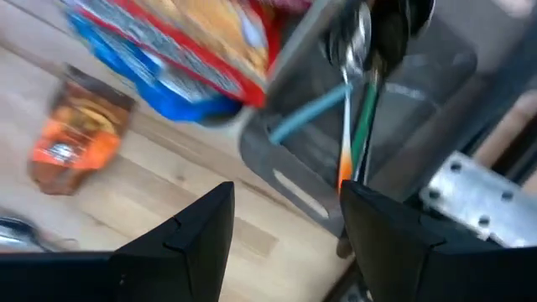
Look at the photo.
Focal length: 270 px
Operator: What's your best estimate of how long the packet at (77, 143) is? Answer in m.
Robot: 0.119 m or so.
